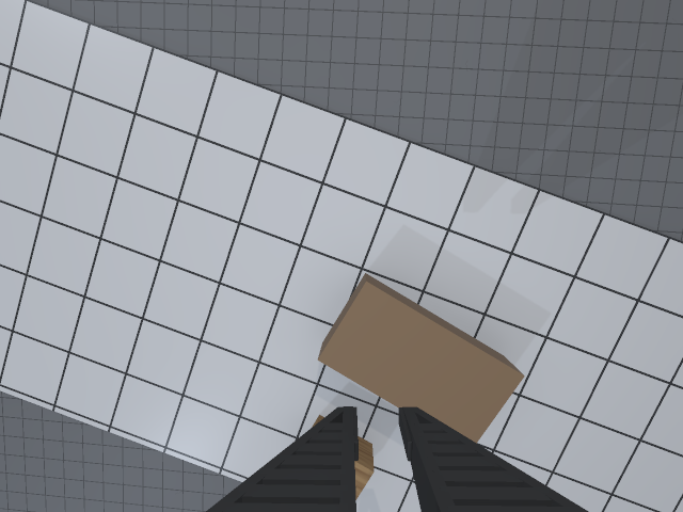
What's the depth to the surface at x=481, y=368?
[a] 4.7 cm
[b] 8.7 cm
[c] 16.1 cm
c
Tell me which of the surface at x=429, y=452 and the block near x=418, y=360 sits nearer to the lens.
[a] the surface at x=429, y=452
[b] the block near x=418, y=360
a
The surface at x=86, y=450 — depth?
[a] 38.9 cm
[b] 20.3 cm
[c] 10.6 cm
b
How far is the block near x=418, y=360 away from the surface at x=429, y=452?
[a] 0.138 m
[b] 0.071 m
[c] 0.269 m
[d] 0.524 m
b
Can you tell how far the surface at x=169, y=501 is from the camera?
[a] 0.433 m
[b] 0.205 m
b
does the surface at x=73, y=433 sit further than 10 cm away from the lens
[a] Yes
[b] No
a
